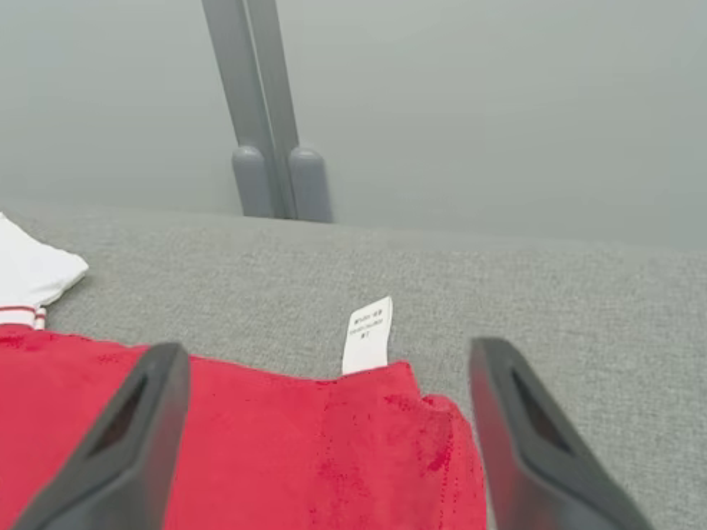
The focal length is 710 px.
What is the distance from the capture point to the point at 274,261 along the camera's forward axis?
42.8 cm

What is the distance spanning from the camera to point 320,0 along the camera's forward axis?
2.218 feet

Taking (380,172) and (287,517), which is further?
(380,172)

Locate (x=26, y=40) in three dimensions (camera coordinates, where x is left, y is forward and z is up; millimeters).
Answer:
(362, 771, 249)

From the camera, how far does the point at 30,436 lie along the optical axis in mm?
315

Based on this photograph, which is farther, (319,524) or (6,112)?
(6,112)

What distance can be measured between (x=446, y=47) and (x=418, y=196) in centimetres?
17.2

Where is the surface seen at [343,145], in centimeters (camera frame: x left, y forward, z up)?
(1.1, 77.3, 12.8)

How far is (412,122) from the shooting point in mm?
732

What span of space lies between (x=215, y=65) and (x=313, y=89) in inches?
4.21

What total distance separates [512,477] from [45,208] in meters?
0.511

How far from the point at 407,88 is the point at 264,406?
466 mm

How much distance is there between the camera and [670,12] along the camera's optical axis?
0.610m

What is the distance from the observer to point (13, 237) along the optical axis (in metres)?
0.463

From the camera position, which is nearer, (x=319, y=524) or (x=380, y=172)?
(x=319, y=524)

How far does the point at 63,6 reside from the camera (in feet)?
2.410

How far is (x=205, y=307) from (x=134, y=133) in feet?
1.632

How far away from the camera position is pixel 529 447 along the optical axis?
0.087 meters

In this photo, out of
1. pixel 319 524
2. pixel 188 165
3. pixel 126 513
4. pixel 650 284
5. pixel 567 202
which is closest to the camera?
pixel 126 513

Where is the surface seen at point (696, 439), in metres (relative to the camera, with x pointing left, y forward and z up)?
(-0.142, 0.299, -0.073)

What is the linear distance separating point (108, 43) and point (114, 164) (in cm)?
15.6

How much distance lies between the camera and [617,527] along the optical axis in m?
0.076

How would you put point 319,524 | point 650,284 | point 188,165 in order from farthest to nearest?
point 188,165 > point 650,284 > point 319,524
